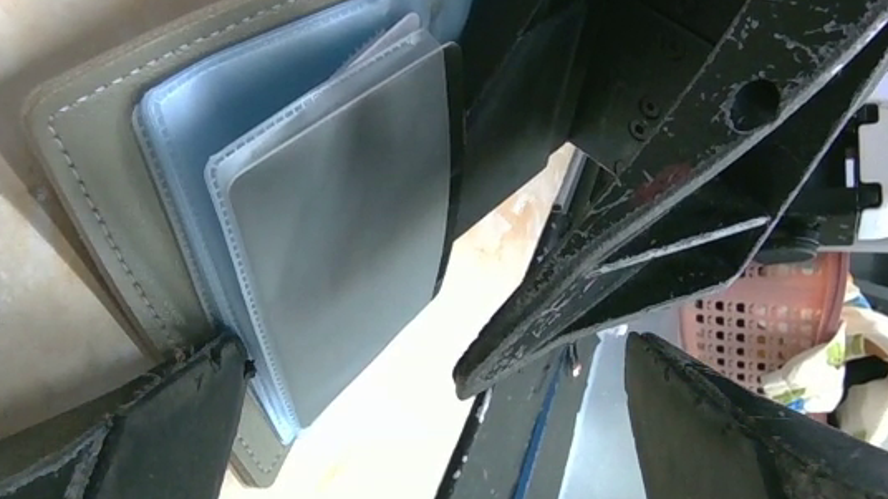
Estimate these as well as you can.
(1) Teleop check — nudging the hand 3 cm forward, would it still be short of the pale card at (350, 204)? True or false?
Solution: False.
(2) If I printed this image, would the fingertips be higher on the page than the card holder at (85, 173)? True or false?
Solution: False.
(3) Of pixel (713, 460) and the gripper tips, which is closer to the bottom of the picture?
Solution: Pixel (713, 460) is nearer the bottom of the picture than the gripper tips.
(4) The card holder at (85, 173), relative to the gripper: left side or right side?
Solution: Going by the photo, left.
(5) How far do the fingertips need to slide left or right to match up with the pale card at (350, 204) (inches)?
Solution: Around 0.6 in to the left.
